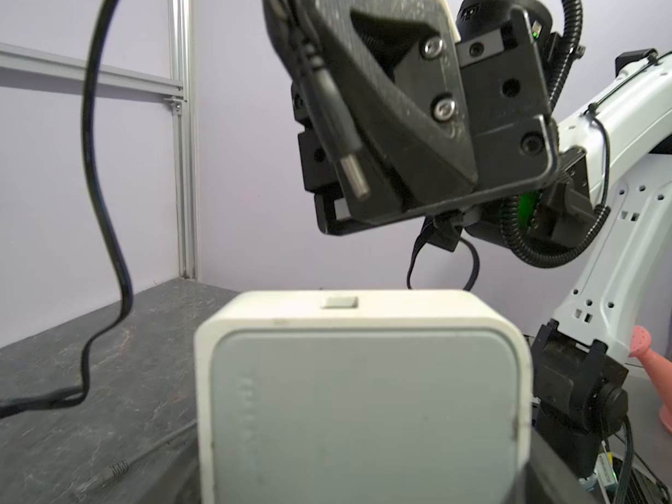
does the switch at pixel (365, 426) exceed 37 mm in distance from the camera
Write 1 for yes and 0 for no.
1
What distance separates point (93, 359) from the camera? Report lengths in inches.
21.9 in.
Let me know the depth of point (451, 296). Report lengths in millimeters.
87 mm.
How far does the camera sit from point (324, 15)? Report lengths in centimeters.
7.7 cm.
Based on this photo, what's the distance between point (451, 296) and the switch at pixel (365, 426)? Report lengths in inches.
1.3 in.
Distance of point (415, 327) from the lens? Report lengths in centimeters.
7.4 cm.
